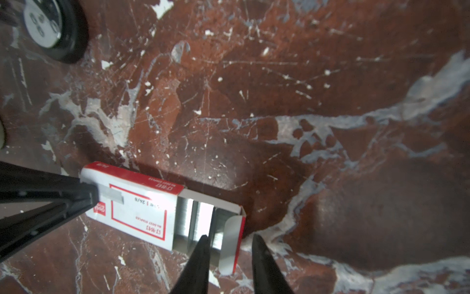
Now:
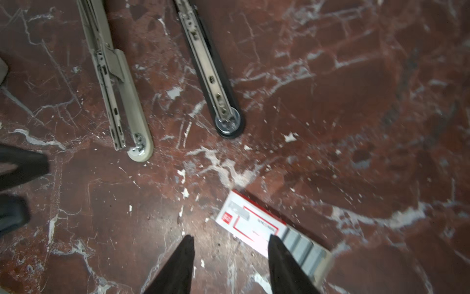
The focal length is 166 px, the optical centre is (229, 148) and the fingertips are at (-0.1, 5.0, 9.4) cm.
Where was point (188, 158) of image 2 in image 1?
[44, 120]
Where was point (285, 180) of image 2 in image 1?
[180, 98]
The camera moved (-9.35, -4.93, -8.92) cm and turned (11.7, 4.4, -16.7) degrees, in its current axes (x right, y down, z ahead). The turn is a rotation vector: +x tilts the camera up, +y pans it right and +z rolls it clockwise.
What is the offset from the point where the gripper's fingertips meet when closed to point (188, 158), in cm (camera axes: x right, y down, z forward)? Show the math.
Match in image 1: (44, 120)
Lens distortion: small
Corrected for the turn = (44, 120) rotated by (-11.7, -4.4, 16.7) degrees = (35, 97)
Shift in x = 35 - 188 = -153 px
Pixels from centre = 35 - 229 = -194 px
Depth = (focal length · move right - pixels from centre · move ahead) / shift = (166 · (-9.35) - (-194) · (-8.92)) / (-153) = (-1552.1 - 1730.48) / (-153) = -3282.58 / (-153) = 21.5 cm
Right of the camera = (x - centre x) · depth / focal length = (188 - 229) · 21.5 / 166 = -5.3 cm
Down from the camera = (y - centre y) · depth / focal length = (158 - 148) · 21.5 / 166 = 1.3 cm
From the fingertips = (right, down, depth) - fingertips = (-5.3, 1.3, 21.5) - (-0.1, 5.0, 9.4) = (-5.2, -3.7, 12.1) cm
Is that point where the fingertips would close? no
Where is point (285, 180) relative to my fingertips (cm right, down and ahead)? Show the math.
Match in image 1: (180, 98)
Lens distortion: small
Corrected for the turn = (180, 98) rotated by (-11.7, -4.4, 16.7) degrees = (180, 119)
Shift in x = 180 - 285 = -105 px
Pixels from centre = 180 - 229 = -49 px
Depth = (focal length · move right - pixels from centre · move ahead) / shift = (166 · (-9.35) - (-49) · (-8.92)) / (-105) = (-1552.1 - 437.08) / (-105) = -1989.18 / (-105) = 18.9 cm
Right of the camera ≈ 6.4 cm
Down from the camera ≈ 3.5 cm
From the fingertips = (right, down, depth) - fingertips = (6.4, 3.5, 18.9) - (-0.1, 5.0, 9.4) = (6.5, -1.5, 9.5) cm
Is that point where the fingertips would close? no
